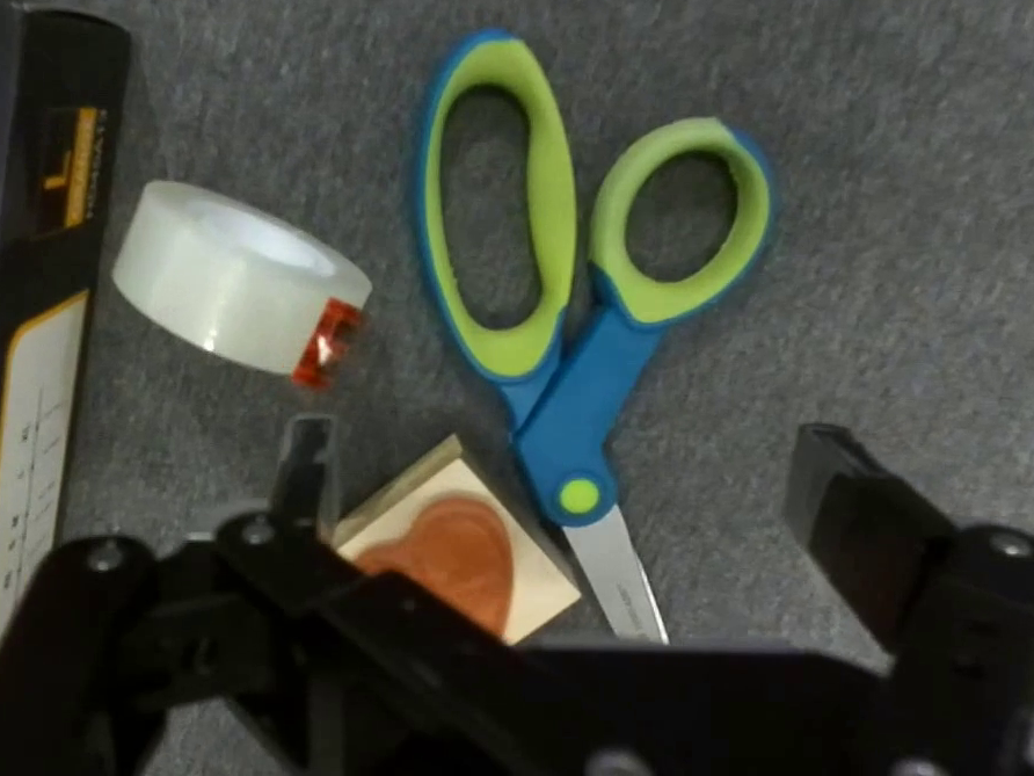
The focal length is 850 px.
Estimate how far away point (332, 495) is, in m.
0.134
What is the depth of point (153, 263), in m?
0.169
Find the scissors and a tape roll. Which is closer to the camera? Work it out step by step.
Scissors: at (566, 383), depth: about 21.1 cm
Tape roll: at (225, 275), depth: about 16.8 cm
Comparison: 16.8 < 21.1
Closer: tape roll
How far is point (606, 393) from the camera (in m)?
0.211
